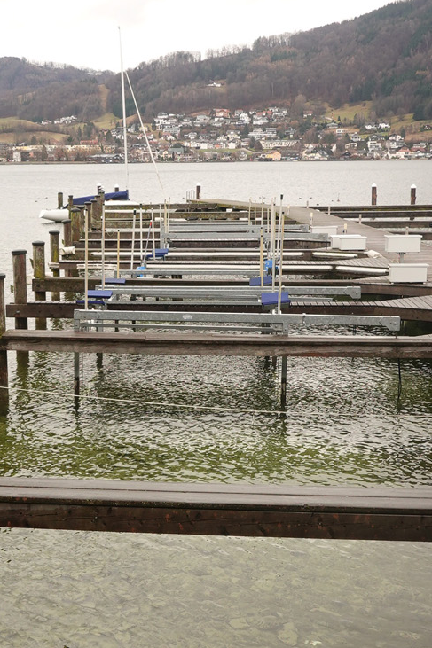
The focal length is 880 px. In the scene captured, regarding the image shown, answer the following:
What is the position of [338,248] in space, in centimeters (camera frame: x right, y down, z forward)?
(283, -175, 2158)

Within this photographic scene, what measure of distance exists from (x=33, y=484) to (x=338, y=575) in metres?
3.16

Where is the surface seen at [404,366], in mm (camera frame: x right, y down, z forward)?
(3575, 853, 17571)

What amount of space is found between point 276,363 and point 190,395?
2838mm

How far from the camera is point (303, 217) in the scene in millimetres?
33673

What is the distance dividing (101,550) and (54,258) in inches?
629

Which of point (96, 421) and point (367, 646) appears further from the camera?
point (96, 421)

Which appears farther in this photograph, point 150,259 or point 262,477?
point 150,259

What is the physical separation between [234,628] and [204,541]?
176 cm

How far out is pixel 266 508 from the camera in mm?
6310

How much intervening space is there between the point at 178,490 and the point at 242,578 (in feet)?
6.41

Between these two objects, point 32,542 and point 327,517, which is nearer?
point 327,517

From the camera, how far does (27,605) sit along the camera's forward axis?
742cm

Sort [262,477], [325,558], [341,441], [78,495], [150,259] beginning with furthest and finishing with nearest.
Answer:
[150,259] > [341,441] > [262,477] > [325,558] > [78,495]

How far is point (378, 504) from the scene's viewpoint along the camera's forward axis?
6392 millimetres

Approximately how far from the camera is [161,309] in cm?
1565

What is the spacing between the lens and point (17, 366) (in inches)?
658

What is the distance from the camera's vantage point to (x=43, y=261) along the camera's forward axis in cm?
1958

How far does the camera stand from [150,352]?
13.0 m

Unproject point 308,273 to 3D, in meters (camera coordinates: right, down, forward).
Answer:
(1.95, -1.07, 19.72)

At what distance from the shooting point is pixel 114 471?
10828 mm

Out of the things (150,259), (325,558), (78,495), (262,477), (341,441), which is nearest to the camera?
(78,495)

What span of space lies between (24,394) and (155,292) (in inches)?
141
